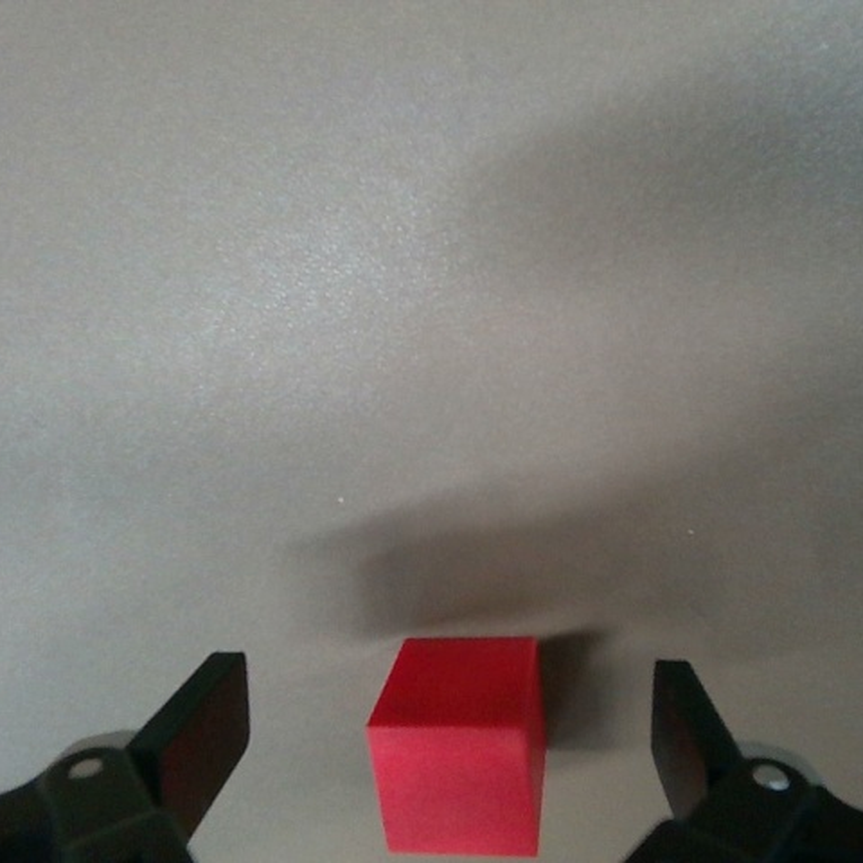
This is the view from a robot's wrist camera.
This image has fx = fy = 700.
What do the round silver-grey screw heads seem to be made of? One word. Metal
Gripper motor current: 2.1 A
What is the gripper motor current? The gripper motor current is 2.1 A.
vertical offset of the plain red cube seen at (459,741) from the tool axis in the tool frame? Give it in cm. down 0.3 cm
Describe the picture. A red cube sits on a plain grey surface between two black gripper fingers, with soft shadows behind it.
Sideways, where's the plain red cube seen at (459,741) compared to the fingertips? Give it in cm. right 0.3 cm
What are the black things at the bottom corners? Gripper fingers
